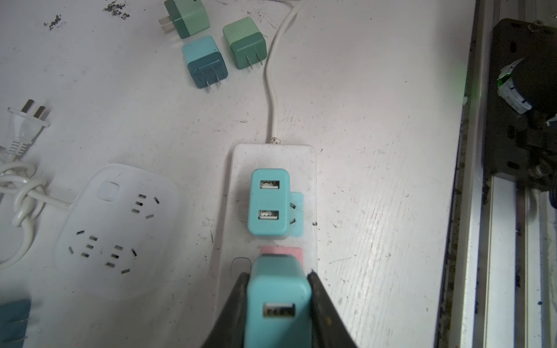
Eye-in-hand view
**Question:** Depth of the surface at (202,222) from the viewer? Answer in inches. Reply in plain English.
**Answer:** It's roughly 7.7 inches from the lens.

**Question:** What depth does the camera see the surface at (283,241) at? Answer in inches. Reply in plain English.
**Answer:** 6.2 inches, roughly.

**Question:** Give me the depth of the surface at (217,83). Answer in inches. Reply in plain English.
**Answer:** Its depth is about 9.7 inches.

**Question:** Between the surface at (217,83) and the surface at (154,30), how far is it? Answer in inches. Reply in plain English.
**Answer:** ~5.3 inches

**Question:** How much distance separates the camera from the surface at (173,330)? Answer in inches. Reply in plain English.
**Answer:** Around 6.7 inches.

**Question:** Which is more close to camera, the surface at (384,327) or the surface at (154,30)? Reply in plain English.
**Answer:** The surface at (384,327).

